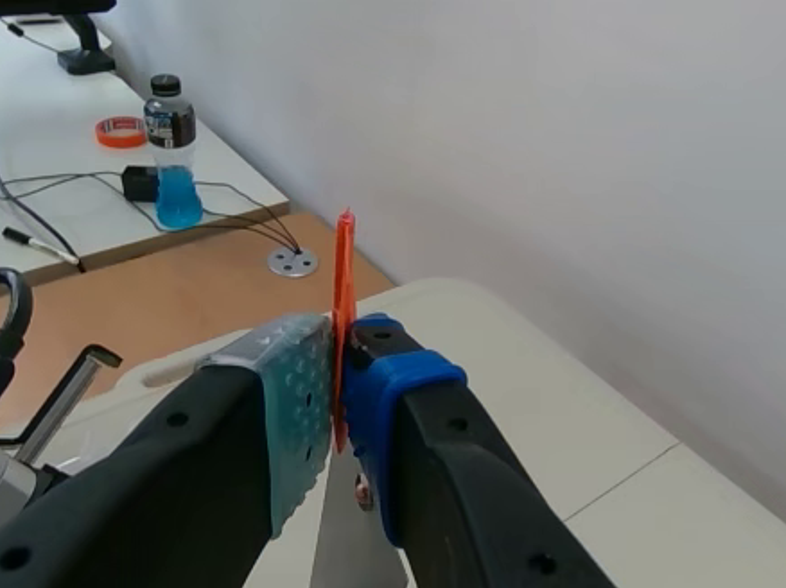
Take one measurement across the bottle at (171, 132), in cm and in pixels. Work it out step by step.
Real span ≈ 22.7 cm
Endpoints: (166, 74), (179, 227)
Span in pixels = √((179 - 166)² + (227 - 74)²) = 154 px
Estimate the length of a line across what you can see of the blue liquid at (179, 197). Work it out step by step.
Real span ≈ 9.2 cm
Endpoints: (179, 167), (179, 228)
Span in pixels = 228 - 167 = 61 px
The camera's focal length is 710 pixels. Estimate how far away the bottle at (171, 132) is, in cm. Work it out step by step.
Distance = focal length × real span / span in pixels = 710 × 22.7 / 154 = 104.7 cm
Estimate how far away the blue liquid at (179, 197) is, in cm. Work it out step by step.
Distance = focal length × real span / span in pixels = 710 × 9.2 / 61 = 107.1 cm
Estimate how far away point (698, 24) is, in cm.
55.7
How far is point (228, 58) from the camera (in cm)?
121.5
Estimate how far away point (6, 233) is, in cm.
100.6
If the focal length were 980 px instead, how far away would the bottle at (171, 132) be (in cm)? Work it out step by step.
Distance = focal length × real span / span in pixels = 980 × 22.7 / 154 = 144.5 cm
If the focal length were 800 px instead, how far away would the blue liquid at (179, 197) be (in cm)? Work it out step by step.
Distance = focal length × real span / span in pixels = 800 × 9.2 / 61 = 120.7 cm
